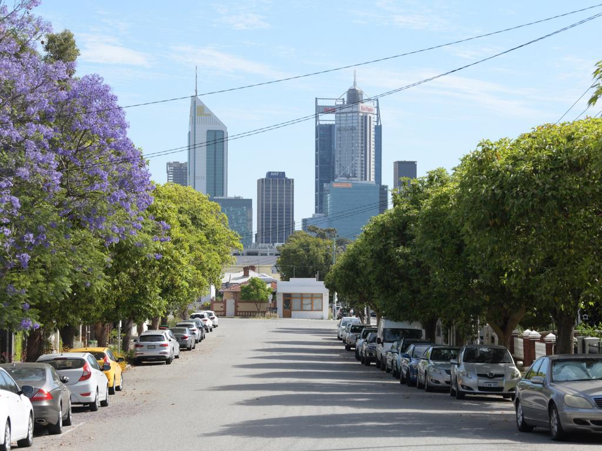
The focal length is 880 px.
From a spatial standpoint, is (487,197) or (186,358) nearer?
(487,197)

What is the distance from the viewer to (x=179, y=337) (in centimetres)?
5097

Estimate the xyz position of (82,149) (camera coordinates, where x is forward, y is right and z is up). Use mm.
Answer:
(23203, -5761, 2008)

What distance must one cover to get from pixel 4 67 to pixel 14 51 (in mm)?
986

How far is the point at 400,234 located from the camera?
37250mm

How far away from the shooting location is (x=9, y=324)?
2053 cm

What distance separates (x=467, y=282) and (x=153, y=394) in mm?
9719

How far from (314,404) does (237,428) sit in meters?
5.10

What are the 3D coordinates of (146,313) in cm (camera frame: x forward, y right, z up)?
(3406, -600, -340)

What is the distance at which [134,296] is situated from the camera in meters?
33.6

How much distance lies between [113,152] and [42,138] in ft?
13.7

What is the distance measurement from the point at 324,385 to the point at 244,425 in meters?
11.0

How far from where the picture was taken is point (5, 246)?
1875cm

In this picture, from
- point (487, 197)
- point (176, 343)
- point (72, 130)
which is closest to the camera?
point (487, 197)

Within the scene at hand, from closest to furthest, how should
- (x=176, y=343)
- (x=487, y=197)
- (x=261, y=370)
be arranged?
(x=487, y=197) < (x=261, y=370) < (x=176, y=343)

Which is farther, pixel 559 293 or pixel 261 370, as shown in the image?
pixel 261 370

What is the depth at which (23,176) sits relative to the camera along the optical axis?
18.7m

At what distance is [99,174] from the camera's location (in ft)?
75.6

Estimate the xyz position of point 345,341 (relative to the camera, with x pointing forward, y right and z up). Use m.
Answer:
(56.44, 2.85, -7.45)

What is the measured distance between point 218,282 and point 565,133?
47.8 metres

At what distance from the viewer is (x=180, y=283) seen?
36.6m

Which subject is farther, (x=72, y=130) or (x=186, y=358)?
(x=186, y=358)

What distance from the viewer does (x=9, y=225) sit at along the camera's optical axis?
19891 mm
